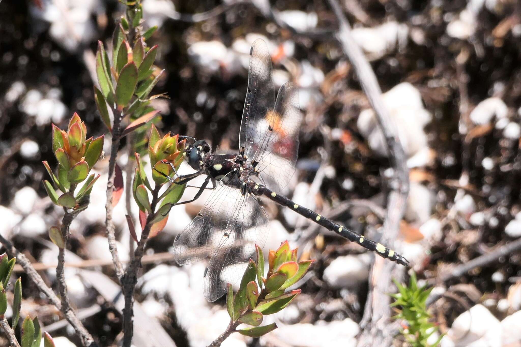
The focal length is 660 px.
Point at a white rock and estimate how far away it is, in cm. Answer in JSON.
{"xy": [381, 38], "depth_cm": 28.2}
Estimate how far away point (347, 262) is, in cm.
23.5
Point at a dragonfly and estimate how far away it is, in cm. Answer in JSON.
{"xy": [248, 182], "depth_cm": 22.8}
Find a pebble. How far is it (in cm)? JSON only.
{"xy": [348, 270], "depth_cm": 23.3}
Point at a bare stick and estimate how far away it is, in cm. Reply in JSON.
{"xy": [109, 196], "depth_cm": 18.0}
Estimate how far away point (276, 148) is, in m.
0.24
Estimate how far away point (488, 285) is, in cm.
23.4
